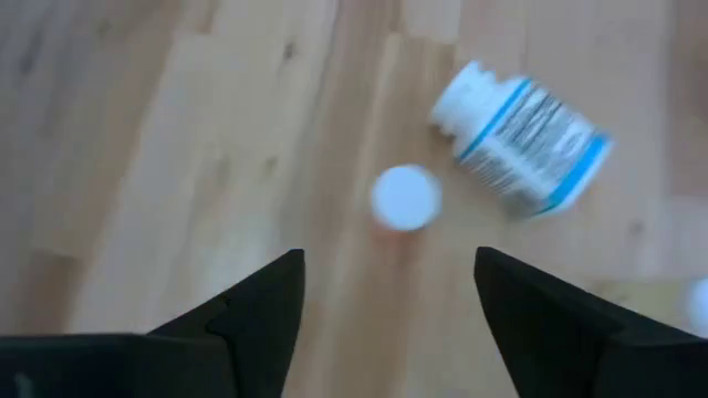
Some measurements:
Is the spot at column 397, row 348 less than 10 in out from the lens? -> yep
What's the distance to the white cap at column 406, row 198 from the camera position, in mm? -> Estimated at 143 mm.
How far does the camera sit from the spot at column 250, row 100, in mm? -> Estimated at 217 mm.
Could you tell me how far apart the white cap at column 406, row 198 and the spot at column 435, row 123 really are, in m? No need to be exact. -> 0.09 m
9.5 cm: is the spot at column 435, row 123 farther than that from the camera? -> yep
